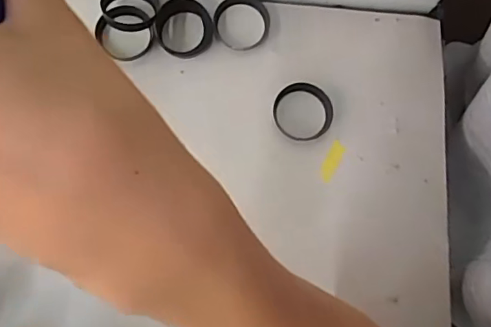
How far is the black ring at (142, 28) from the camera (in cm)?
39.5
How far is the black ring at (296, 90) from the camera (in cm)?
38.2
